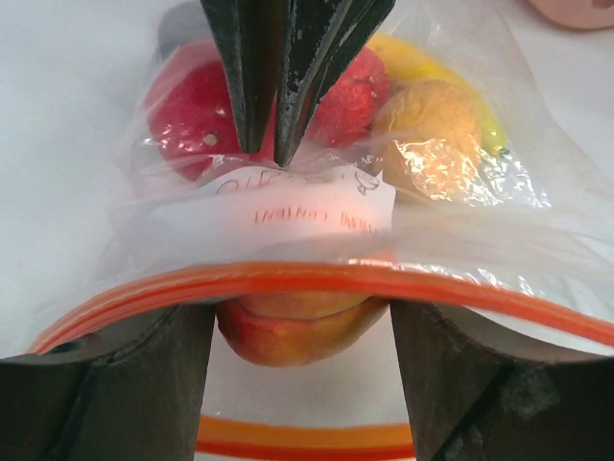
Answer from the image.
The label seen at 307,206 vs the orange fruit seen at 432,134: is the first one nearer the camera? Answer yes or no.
Yes
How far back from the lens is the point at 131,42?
Estimated at 30.2 cm.
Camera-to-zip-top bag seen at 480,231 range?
Its depth is about 18.9 cm.
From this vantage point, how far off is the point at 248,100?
Estimated at 13.0 cm.
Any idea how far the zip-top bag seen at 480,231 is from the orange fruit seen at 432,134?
I'd say 5.5 cm.
